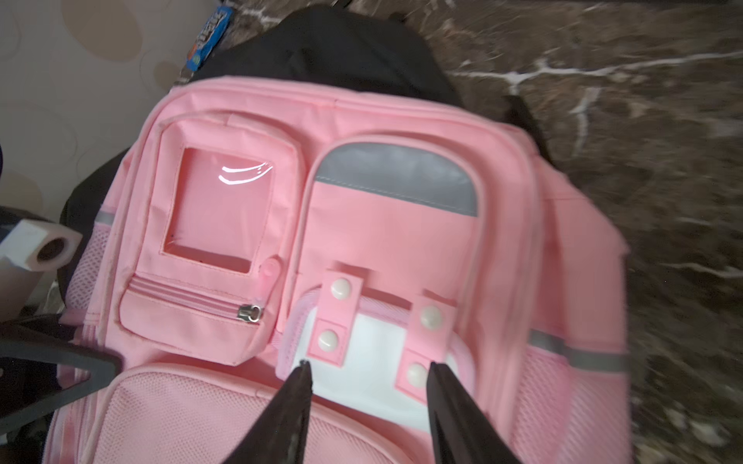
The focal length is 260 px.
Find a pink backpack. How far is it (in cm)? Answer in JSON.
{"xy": [365, 234], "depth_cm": 16.9}
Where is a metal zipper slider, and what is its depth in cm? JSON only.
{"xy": [249, 311], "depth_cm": 17.6}
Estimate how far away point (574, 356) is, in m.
0.148
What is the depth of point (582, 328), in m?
0.149
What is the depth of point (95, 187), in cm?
29.2
